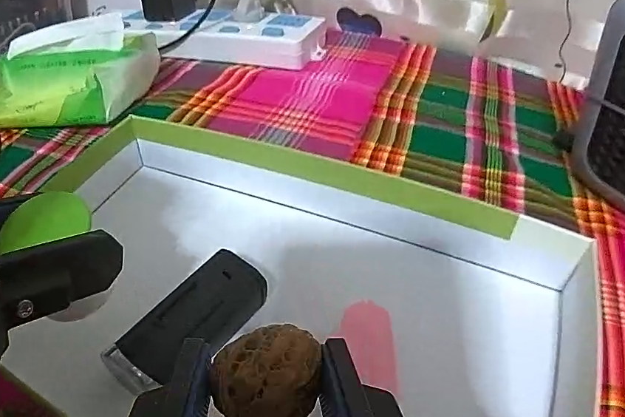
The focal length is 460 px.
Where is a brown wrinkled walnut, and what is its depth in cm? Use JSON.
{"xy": [268, 375], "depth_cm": 10.4}
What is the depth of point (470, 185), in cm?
24.4
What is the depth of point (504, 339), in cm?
16.6
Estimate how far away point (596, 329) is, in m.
0.128
